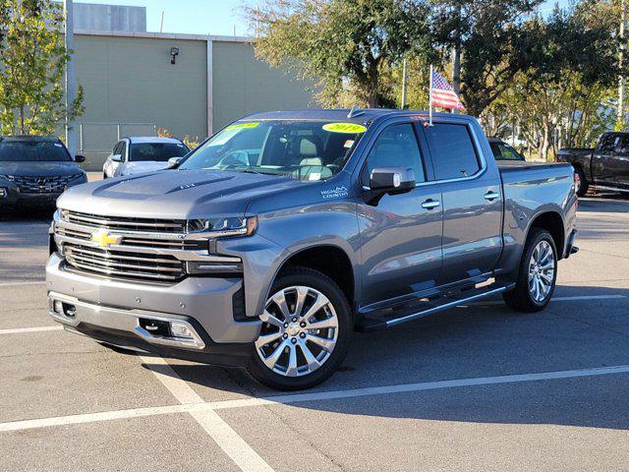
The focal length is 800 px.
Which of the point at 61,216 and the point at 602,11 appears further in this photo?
the point at 602,11

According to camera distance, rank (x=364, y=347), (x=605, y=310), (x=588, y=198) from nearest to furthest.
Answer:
1. (x=364, y=347)
2. (x=605, y=310)
3. (x=588, y=198)

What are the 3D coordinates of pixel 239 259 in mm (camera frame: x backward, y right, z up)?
(-4996, -472, -145)

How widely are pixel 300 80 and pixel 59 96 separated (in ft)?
71.7

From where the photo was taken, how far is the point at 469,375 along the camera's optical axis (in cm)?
593

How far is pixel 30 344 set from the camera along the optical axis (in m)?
6.52

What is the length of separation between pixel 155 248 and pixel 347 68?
22.5 meters

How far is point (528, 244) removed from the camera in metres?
7.88

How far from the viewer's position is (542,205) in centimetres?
792

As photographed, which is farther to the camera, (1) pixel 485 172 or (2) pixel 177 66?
(2) pixel 177 66

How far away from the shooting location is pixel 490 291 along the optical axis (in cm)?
727

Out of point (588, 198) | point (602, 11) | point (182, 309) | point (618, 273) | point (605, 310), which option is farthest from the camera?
point (602, 11)

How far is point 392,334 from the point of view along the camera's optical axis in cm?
710

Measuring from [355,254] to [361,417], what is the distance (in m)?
1.25

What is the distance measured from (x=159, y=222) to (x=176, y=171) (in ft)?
4.37

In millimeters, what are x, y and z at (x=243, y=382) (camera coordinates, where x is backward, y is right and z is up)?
(-5660, -507, -1038)

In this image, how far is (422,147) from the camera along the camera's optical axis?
670 cm

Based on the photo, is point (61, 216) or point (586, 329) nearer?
point (61, 216)

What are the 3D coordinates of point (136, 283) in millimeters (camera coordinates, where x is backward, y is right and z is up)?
(-5133, -1151, -307)

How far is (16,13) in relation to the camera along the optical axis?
23.0m

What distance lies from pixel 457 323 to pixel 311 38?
20.3 m

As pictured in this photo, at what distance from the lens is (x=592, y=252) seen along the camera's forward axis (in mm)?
12539

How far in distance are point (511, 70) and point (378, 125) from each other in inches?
840
